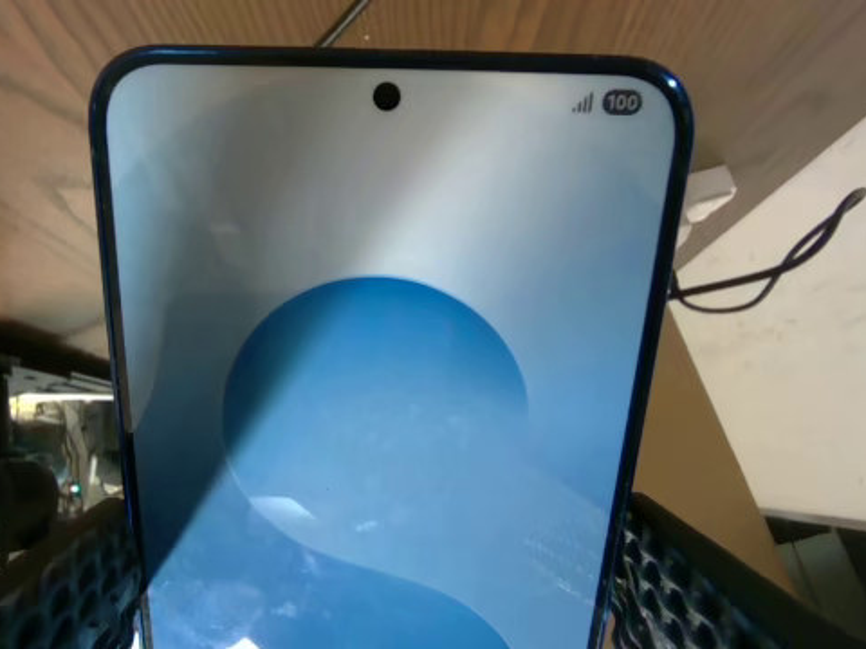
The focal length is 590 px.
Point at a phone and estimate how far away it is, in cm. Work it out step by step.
Pixel: (388, 217)
Endpoints: (111, 345), (654, 357)
Size in the image = √((654 − 111)² + (357 − 345)²) = 543 px
True size ≈ 7.4 cm
Depth = focal length × true size ÷ size in the image = 590 × 7.4 ÷ 543 = 8.0 cm
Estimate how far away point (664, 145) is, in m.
0.071
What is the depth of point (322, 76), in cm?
7.0
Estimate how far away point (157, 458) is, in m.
0.085
